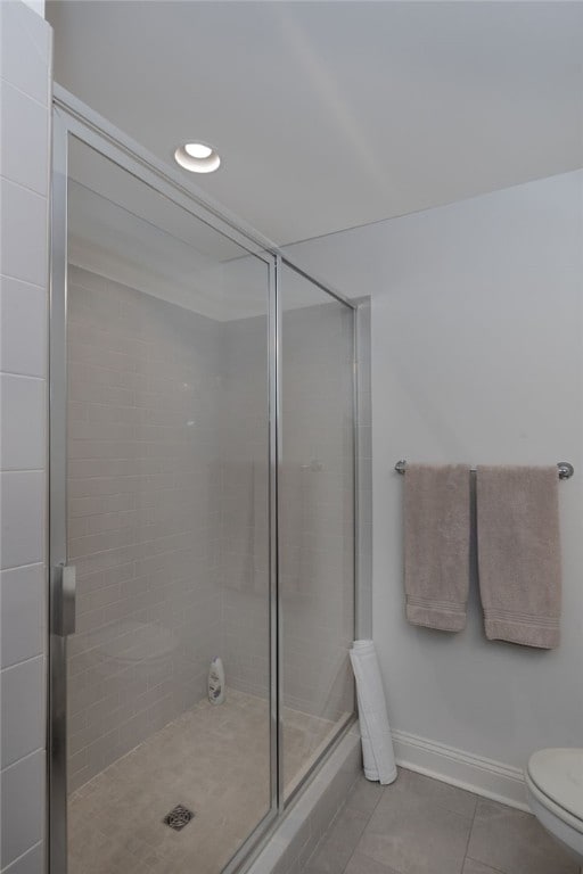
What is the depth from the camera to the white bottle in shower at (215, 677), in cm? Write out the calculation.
Edge pixels: (216, 657), (216, 703)
Physical span across the view ≈ 15.5 cm
Span in pixels = 703 − 657 = 46 px
Focal length ≈ 470 px
Depth = focal length × physical span / span in pixels = 470 × 15.5 / 46 = 158.4 cm
